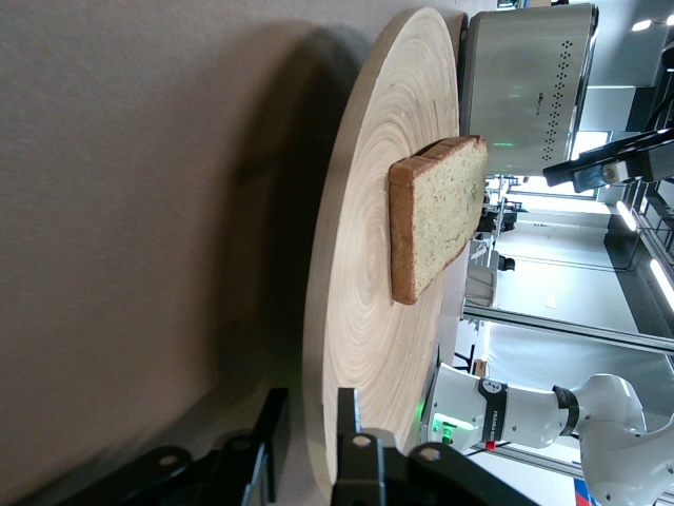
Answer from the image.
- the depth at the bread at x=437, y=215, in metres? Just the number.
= 0.297
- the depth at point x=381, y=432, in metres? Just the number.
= 0.200
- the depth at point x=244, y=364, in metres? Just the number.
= 0.169
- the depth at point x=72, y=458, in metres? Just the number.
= 0.100
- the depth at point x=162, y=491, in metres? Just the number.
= 0.102
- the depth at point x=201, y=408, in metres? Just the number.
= 0.146
